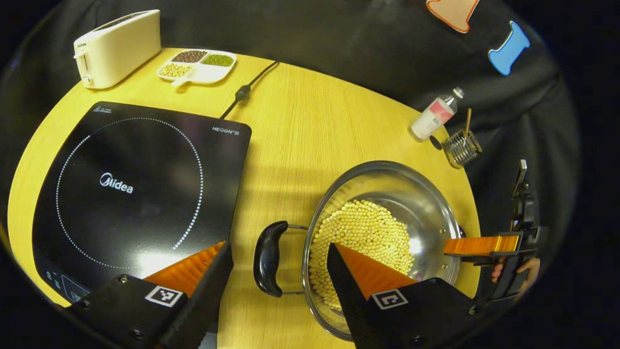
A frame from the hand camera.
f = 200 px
Operator: pixel (361, 176) further than 12 centimetres from cam
(yes/no)
Robot: yes
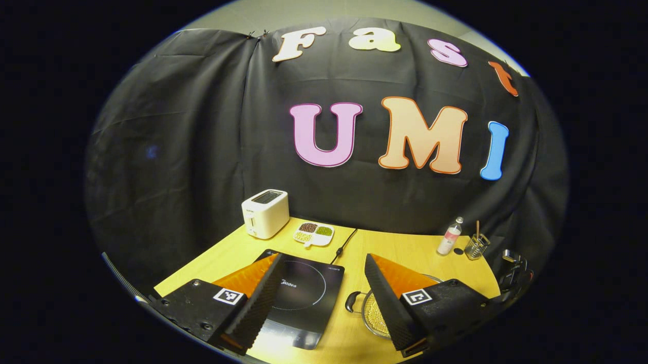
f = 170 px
Operator: pixel (218, 243) further than 20 centimetres from cam
(yes/no)
Robot: yes
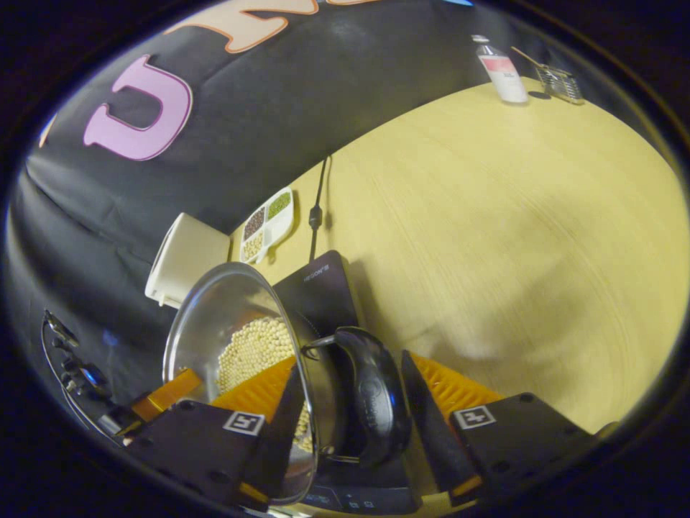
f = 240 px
Operator: pixel (249, 332) further than 40 centimetres from cam
(yes/no)
Robot: no
